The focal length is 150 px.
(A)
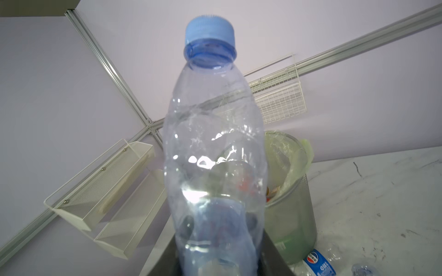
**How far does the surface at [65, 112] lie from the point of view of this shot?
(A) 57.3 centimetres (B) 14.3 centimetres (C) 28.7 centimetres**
A

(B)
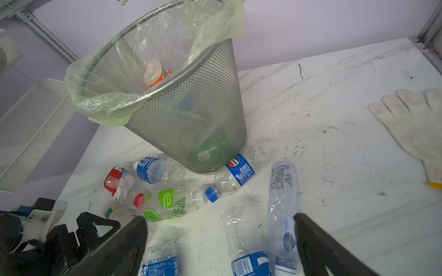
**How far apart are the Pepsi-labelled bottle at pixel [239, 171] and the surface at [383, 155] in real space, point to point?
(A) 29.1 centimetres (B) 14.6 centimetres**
A

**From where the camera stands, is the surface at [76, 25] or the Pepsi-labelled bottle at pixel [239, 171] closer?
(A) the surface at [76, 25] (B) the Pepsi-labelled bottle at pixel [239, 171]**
B

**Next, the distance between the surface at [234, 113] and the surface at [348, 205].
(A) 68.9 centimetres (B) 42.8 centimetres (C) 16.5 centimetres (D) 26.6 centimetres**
D

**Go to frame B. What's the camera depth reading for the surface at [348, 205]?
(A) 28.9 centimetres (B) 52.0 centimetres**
A

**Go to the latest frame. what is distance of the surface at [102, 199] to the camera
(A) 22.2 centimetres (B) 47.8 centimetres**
B

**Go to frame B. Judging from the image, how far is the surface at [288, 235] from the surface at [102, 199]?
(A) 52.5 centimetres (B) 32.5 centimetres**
A

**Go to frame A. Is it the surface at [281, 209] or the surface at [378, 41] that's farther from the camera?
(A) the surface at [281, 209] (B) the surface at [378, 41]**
B

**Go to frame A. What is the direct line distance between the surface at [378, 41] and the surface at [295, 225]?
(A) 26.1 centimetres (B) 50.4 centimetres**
B

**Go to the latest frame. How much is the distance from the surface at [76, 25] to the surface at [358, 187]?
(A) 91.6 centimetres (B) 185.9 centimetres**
A

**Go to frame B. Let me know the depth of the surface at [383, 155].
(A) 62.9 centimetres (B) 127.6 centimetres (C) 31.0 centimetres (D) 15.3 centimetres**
C

